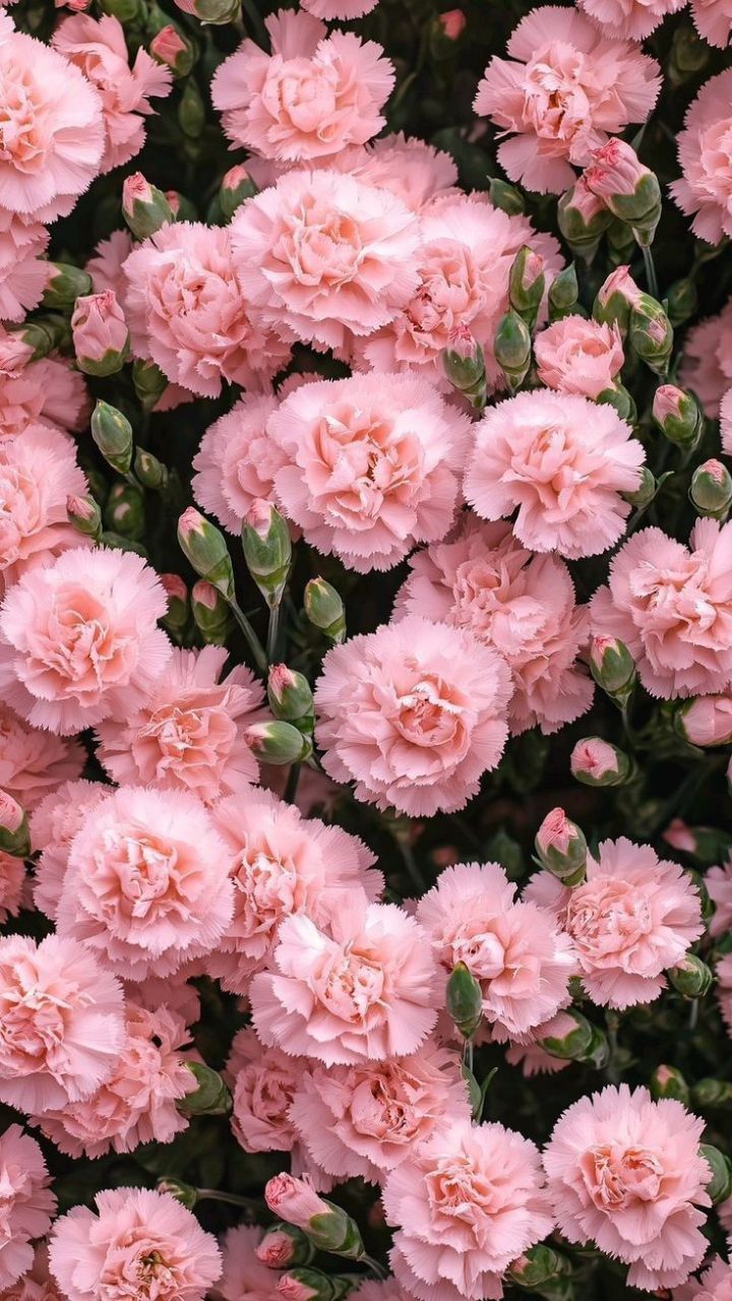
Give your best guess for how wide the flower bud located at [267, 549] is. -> roughly 13 millimeters
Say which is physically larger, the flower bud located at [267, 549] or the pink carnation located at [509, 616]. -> the pink carnation
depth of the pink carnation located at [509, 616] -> roughly 696 millimeters
